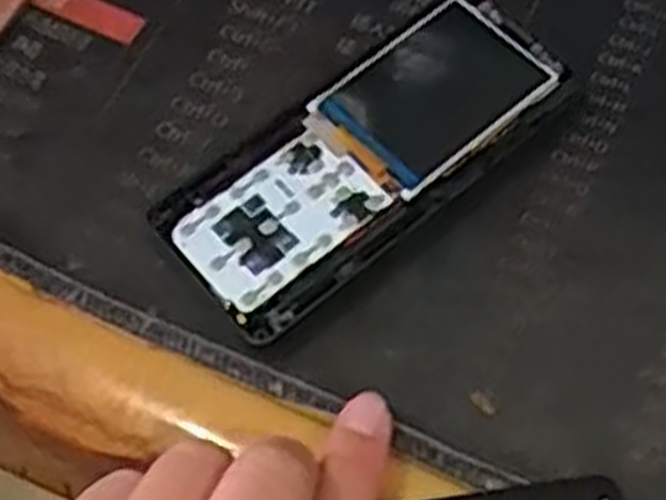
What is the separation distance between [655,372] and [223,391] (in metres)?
0.12

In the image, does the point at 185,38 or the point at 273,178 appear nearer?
the point at 273,178

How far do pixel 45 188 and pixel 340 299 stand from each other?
0.10 meters

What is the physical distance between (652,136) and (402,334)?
9.6cm

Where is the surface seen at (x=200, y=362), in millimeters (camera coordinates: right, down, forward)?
(-36, 31, 296)

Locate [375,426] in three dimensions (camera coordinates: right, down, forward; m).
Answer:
(0.011, 0.045, 0.270)

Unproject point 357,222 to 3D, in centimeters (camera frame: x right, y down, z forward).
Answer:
(0.7, -0.8, 29.9)

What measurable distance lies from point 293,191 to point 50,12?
11.1 cm

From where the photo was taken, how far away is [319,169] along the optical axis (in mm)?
308

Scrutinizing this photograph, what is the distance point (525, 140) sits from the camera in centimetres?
30.9

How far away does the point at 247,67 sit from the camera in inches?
13.56

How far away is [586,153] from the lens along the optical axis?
313mm

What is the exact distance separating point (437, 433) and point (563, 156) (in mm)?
92

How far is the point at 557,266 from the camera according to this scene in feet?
0.97

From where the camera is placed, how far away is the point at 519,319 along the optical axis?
0.952 ft

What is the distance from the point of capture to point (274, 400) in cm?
28.6

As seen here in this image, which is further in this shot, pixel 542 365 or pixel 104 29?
pixel 104 29

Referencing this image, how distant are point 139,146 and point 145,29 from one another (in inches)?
1.78

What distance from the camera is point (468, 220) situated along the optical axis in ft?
1.00

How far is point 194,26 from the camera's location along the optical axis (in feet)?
1.15

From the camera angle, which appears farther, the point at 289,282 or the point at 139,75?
the point at 139,75
